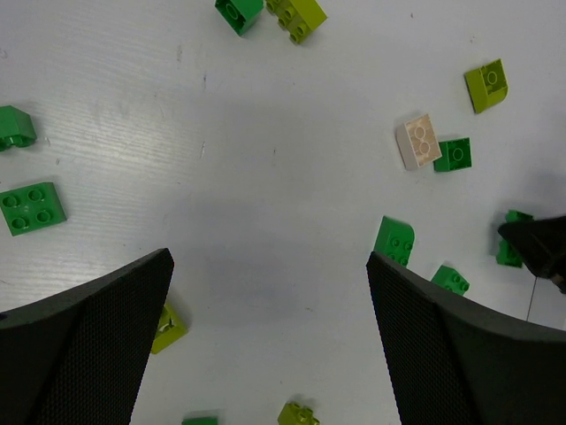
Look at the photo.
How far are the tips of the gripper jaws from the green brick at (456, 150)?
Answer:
297 mm
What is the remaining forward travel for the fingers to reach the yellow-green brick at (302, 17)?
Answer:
222 mm
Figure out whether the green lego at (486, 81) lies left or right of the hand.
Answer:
right
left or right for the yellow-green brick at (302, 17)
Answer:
right
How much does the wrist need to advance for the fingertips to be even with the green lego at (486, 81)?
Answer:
261 mm
